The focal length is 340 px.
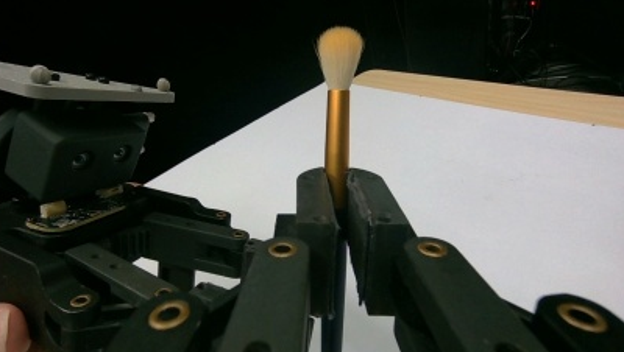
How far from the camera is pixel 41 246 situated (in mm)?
115

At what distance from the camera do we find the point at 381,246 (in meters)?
0.07

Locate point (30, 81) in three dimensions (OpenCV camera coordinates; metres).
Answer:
(-0.092, -0.031, 0.108)

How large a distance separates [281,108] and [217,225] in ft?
1.41

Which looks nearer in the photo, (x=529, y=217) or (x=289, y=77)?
(x=529, y=217)

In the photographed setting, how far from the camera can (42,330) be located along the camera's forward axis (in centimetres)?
9.8

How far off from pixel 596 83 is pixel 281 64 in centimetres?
136.8

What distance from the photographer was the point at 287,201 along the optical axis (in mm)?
359

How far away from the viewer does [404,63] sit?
1.55m

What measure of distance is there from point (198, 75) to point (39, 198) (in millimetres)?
1101

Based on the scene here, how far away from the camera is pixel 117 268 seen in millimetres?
111

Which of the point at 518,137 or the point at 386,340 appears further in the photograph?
the point at 518,137

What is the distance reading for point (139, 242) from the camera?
0.492 feet

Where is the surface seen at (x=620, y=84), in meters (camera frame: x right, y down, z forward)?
(1.286, -0.381, 1.429)

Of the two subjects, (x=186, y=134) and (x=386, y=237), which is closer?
(x=386, y=237)

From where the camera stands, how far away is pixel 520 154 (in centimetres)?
32.2

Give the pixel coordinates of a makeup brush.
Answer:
[339, 114]

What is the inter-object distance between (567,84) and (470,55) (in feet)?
1.57
